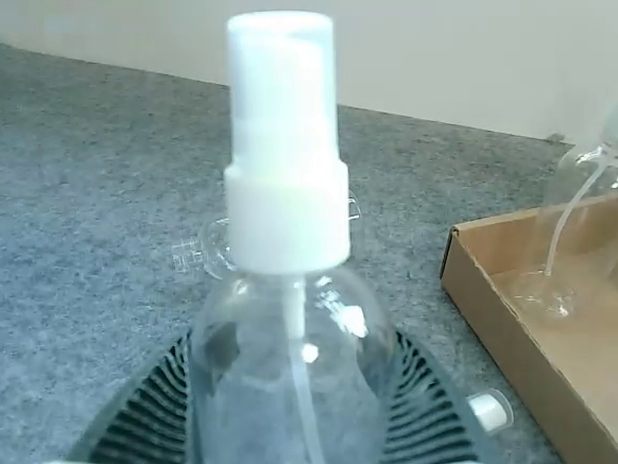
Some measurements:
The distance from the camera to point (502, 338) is 22.8cm.
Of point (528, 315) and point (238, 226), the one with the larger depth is point (528, 315).
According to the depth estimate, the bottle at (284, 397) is 8.8cm from the camera.
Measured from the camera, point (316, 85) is 7.6cm away.
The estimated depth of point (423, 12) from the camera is 39.6cm.
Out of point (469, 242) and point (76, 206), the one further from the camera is point (76, 206).
